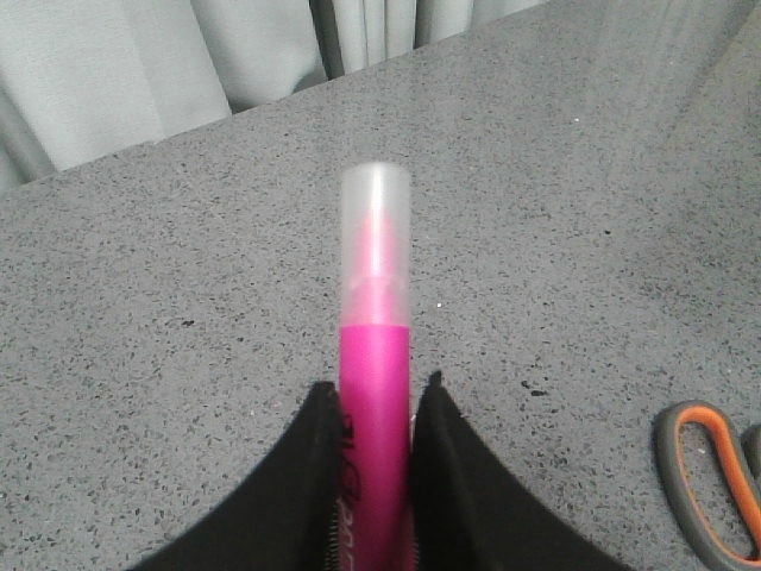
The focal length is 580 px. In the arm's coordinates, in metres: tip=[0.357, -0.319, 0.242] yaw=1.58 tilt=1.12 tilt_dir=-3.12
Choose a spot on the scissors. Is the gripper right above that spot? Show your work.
Scissors: at (741, 460)
Spot straight below the gripper: (379, 428)
Offset right in the image ~ 0.148 m
Offset up in the image ~ 0.052 m, after correcting for the viewing angle (in raw pixels, the point is below the landing spot)
Image right, in the arm's axes = (cos(yaw), sin(yaw)) = (cos(1.58), sin(1.58)) = (-0.009, 1.000)
Image up, in the arm's axes = (-sin(yaw), cos(yaw)) = (-1.000, -0.009)
Move = offset right * image right + offset up * image up = 0.148 * (-0.009, 1.000) + 0.052 * (-1.000, -0.009) = (-0.053, 0.148) m
Target = tip + move = (0.357, -0.319) + (-0.053, 0.148) = (0.304, -0.171) m
Length of the move = sqrt((-0.053)**2 + 0.148**2) = 0.157 m
Lined up (within 0.02 m)? 0.157 >= 0.02, so no
